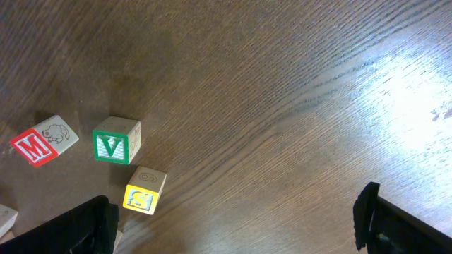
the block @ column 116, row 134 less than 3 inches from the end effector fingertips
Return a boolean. false
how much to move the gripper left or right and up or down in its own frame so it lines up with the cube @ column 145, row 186 left 2.9 inches / down 2.7 inches
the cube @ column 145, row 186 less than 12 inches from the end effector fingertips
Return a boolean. true
